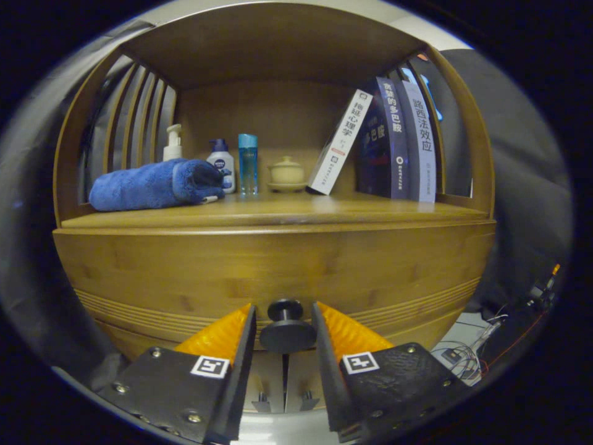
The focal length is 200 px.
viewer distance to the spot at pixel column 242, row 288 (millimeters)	150
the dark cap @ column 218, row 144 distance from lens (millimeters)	379
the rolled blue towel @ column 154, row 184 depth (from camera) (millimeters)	172
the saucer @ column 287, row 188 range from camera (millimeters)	378
